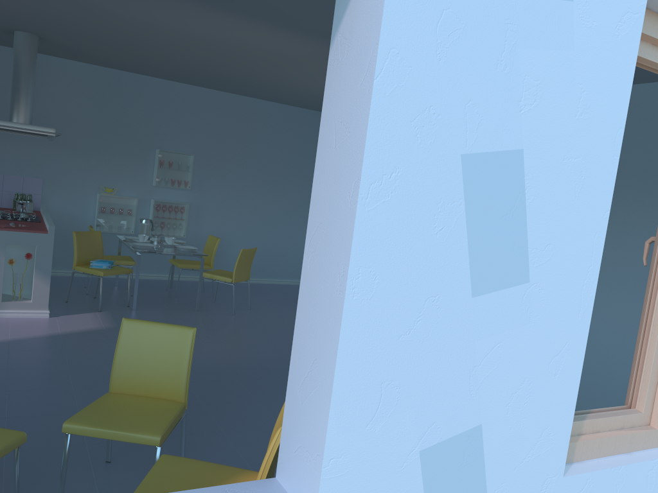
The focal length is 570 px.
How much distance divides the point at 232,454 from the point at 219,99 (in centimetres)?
542

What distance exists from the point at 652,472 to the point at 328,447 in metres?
1.19

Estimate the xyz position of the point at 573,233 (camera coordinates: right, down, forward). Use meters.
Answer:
(0.61, -0.03, 1.41)

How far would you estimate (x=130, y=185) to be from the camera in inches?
276

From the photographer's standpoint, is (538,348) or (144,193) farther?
(144,193)

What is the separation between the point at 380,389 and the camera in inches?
46.9

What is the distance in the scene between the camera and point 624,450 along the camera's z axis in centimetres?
175

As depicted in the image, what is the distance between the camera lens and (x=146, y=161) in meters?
7.05

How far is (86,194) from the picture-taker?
6.78m

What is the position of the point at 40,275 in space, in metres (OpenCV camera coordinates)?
(-2.47, 0.24, 4.88)

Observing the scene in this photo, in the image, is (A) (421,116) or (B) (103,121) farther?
(B) (103,121)

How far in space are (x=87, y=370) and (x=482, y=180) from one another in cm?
339

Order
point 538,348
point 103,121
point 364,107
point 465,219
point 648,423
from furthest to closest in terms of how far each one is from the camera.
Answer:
point 103,121 > point 648,423 > point 538,348 > point 465,219 > point 364,107

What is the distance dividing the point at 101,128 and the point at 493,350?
6.44 m

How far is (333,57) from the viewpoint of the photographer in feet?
4.02

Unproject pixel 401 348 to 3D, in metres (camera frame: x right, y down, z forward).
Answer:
(0.15, 0.22, 1.20)

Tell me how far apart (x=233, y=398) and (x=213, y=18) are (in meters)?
2.63

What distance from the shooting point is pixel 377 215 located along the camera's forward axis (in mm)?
1126

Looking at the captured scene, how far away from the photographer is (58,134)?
5251mm

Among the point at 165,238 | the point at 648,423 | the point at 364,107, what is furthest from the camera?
the point at 165,238

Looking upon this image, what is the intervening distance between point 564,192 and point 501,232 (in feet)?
0.71

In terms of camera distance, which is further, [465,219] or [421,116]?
[465,219]

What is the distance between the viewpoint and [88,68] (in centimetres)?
659
